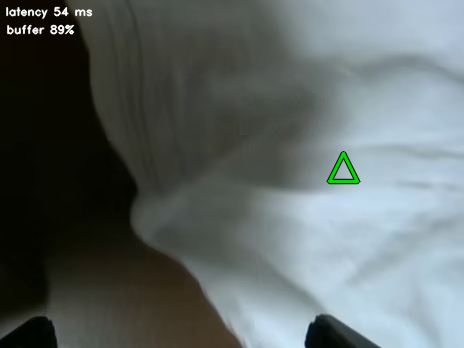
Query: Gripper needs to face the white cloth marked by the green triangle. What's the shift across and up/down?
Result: 6.1 centimeters to the right, then 2.1 centimeters up.
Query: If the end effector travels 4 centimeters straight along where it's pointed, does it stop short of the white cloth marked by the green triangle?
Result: Yes.
